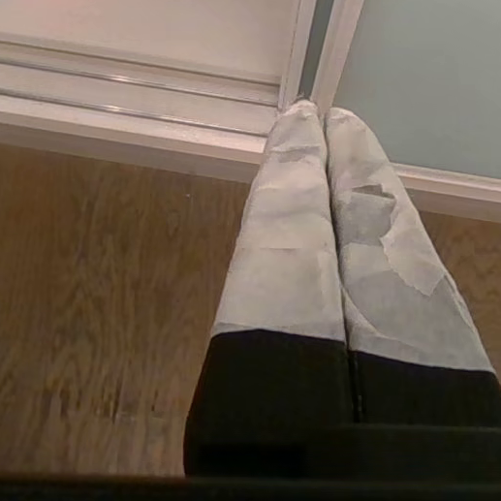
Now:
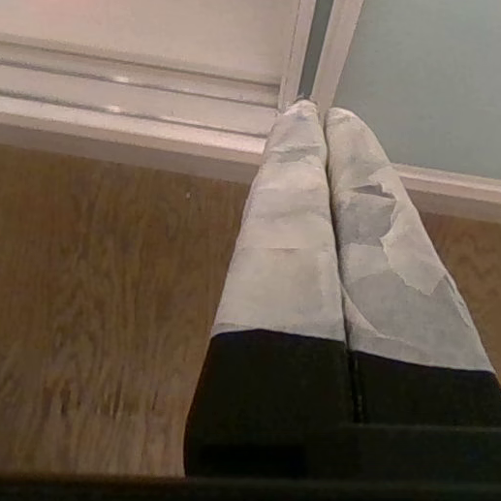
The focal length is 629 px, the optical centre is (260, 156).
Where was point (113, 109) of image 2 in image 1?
[113, 108]
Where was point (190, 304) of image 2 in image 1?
[190, 304]
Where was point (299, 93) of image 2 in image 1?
[300, 93]
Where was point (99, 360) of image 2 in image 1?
[98, 361]
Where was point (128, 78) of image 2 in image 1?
[127, 77]
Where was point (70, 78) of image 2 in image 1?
[69, 77]
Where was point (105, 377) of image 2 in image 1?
[104, 377]
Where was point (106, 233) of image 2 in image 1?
[105, 232]
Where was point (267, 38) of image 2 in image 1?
[268, 37]
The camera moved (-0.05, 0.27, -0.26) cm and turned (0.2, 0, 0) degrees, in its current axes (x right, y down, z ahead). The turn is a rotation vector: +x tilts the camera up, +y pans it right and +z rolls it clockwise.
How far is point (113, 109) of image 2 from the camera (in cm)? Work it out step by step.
Same point in image 1: (113, 108)
Lens distortion: small
Corrected for the turn = (113, 108) rotated by (-0.2, 0, 0) degrees = (113, 110)
Disparity in y = 110 − 109 = 1 px, too small to triangulate
Depth by eye ≈ 70.3 cm
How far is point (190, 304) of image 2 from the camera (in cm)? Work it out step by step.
Same point in image 1: (190, 304)
Lens distortion: small
Corrected for the turn = (190, 304) rotated by (-0.2, 0, 0) degrees = (190, 306)
Disparity in y = 306 − 304 = 2 px, too small to triangulate
Depth by eye ≈ 68.4 cm
